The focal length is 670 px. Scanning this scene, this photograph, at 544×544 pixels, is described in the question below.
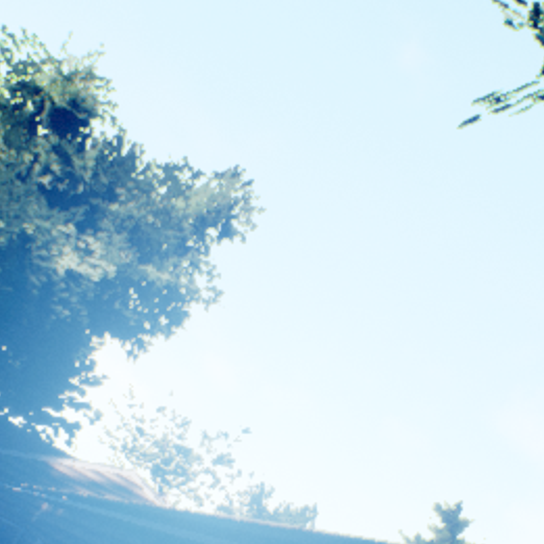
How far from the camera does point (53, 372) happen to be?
35.7 metres

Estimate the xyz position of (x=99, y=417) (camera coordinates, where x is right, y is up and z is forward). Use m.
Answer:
(-9.45, -7.92, 35.54)

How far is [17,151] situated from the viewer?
3967 centimetres

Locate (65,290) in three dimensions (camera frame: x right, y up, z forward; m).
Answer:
(-9.90, -1.02, 32.60)

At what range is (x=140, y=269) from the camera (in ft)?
125

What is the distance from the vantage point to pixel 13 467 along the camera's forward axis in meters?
19.9

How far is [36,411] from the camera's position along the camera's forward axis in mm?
35820

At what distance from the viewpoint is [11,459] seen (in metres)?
19.9

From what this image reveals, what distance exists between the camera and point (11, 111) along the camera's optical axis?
39497 millimetres

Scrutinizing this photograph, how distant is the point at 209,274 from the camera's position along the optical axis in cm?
3754

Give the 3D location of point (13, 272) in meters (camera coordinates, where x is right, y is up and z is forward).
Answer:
(-11.64, -0.14, 30.81)

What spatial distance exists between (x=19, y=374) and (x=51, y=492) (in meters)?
27.1

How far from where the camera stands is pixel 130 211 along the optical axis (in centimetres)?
3951
